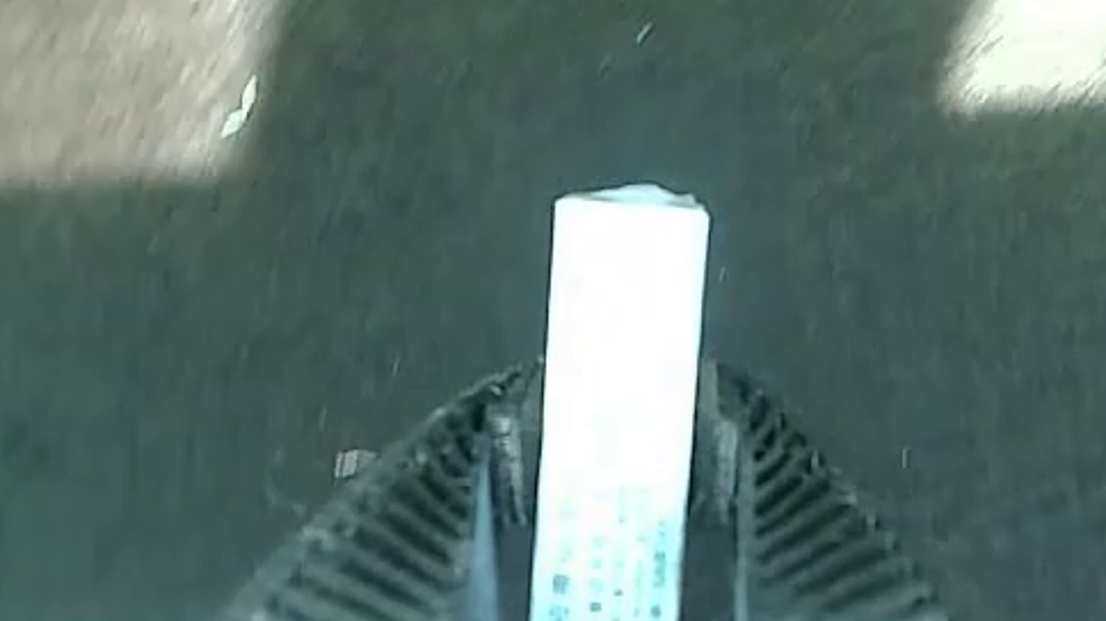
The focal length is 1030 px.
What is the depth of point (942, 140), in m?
0.206
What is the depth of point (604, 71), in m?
0.205
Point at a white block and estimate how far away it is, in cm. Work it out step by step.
Pixel: (624, 316)
Edges: (539, 468), (690, 478)
Size in pixels = √((690 − 539)² + (478 − 468)²) = 151 px
Real size ≈ 1.8 cm
Depth = focal length × real size / size in pixels = 1030 × 1.8 / 151 = 12.3 cm
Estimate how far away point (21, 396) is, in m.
0.213
